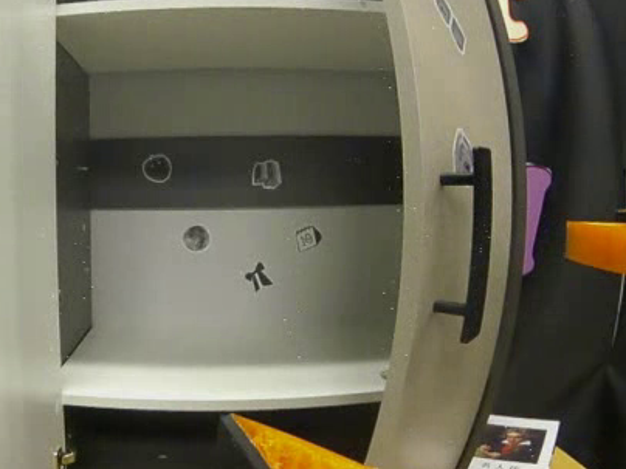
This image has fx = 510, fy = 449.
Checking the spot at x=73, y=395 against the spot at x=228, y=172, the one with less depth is the spot at x=73, y=395.
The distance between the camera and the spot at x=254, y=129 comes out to 74 cm.
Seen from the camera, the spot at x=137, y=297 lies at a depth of 72 cm.
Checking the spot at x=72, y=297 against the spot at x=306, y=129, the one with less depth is the spot at x=72, y=297.
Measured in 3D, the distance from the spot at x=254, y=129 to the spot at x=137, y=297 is 35 cm.
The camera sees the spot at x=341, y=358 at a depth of 66 cm.
